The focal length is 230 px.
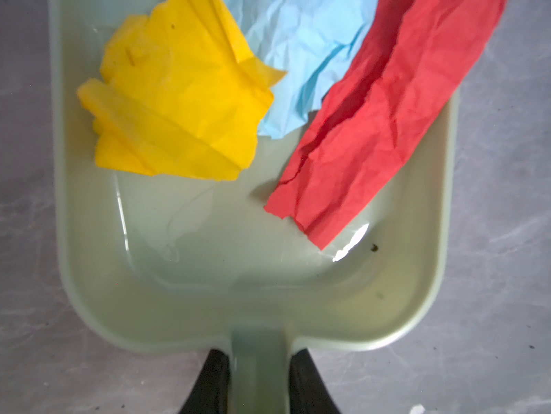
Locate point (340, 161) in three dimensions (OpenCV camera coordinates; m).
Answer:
(0.024, -0.016, 0.087)

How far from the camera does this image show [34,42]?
7.3 centimetres

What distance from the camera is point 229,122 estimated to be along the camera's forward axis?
7.2 cm

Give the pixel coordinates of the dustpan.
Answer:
(222, 286)

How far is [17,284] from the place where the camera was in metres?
0.09

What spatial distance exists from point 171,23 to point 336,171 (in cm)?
7.1

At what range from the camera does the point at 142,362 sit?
0.10 metres

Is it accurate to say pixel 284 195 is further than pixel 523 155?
No

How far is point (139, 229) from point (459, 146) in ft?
0.45

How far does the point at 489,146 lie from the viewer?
0.11 metres

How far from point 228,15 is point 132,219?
74 mm

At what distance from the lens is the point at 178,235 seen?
9.0 centimetres

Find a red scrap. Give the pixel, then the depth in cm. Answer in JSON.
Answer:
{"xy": [383, 118], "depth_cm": 8.5}

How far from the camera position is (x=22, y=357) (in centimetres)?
9.3

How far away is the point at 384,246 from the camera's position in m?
0.10

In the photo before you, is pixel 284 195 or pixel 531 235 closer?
pixel 284 195

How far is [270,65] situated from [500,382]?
0.616ft

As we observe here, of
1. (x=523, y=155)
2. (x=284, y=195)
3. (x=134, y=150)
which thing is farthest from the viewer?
(x=523, y=155)

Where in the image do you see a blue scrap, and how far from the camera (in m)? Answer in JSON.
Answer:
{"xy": [305, 53], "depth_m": 0.078}

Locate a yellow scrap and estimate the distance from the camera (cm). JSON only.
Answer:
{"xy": [179, 107], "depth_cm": 6.9}

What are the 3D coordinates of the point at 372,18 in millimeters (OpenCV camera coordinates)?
(31, -57, 77)
